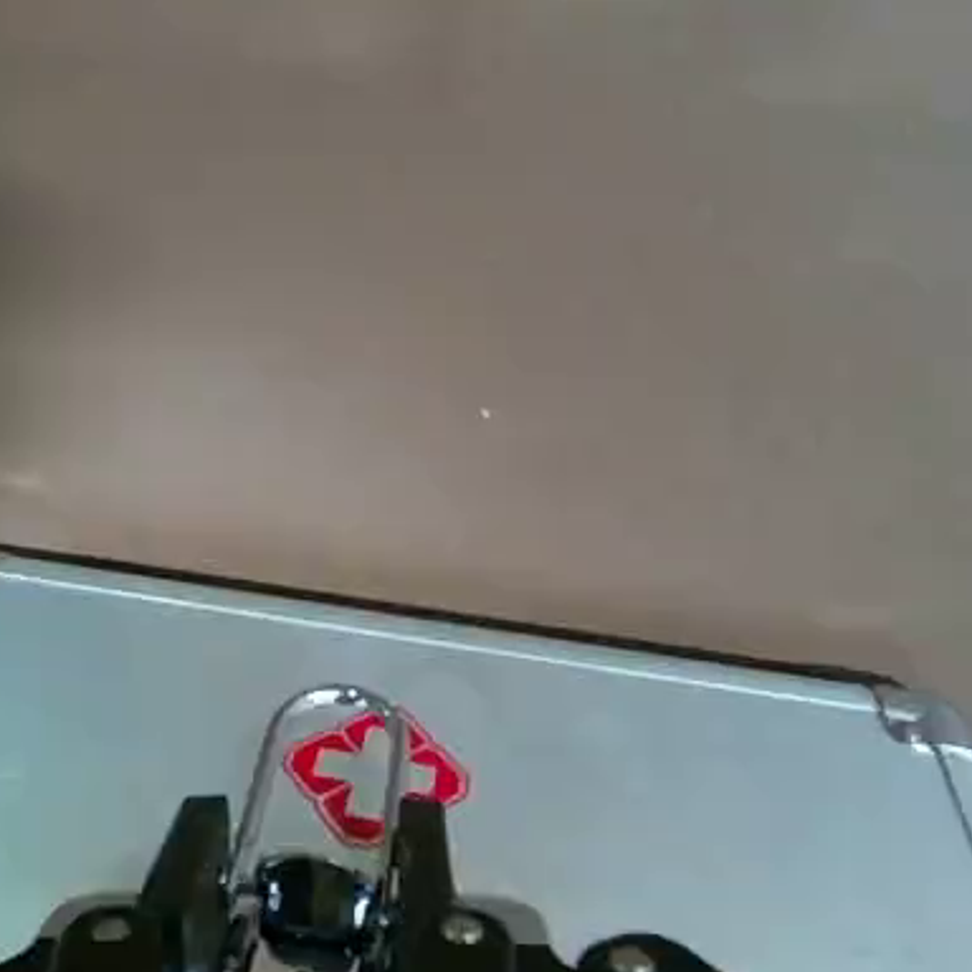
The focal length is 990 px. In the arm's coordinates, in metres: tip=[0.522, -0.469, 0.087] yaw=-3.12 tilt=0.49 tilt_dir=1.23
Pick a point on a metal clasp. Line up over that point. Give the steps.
Metal clasp: at (294, 904)
Going straight down, the gripper lands at: (317, 851)
Error right in the image: about 0.000 m
Error up in the image: about 0.004 m
Image right, in the arm's axes = (cos(yaw), sin(yaw)) = (cos(-3.12), sin(-3.12)) = (-1.000, -0.022)
Image up, in the arm's axes = (-sin(yaw), cos(yaw)) = (0.022, -1.000)
Move = error right * image right + error up * image up = 0.000 * (-1.000, -0.022) + 0.004 * (0.022, -1.000) = (0.000, -0.004) m
New position = tip + move = (0.522, -0.469) + (0.000, -0.004) = (0.522, -0.473) m
Length of the move = sqrt(0.000^2 + (-0.004)^2) = 0.004 m
Lined up to begin with (within 0.02 m)? 0.004 < 0.02, so yes
